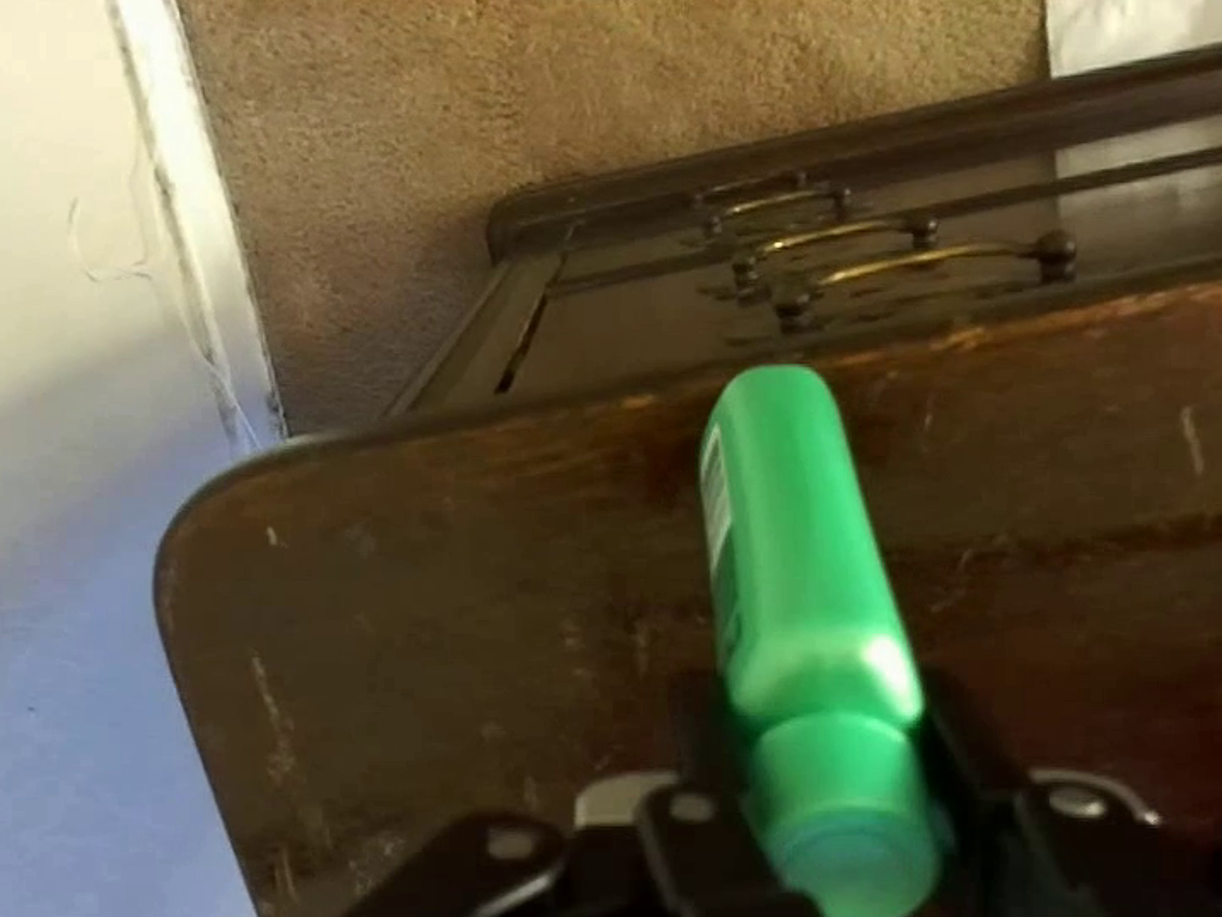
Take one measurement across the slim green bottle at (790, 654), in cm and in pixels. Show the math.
Actual size ≈ 2.4 cm
Opposite edges: (719, 670), (904, 631)
Size in pixels = sqrt((904 - 719)^2 + (670 - 631)^2) = 189 px
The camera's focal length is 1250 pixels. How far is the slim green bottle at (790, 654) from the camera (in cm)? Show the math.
Depth = focal length * actual size / size in pixels = 1250 * 2.4 / 189 = 15.9 cm
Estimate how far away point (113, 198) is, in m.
0.797
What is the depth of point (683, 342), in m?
0.343
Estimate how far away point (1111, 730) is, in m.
0.241
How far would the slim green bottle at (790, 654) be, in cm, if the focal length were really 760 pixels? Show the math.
Depth = focal length * actual size / size in pixels = 760 * 2.4 / 189 = 9.7 cm
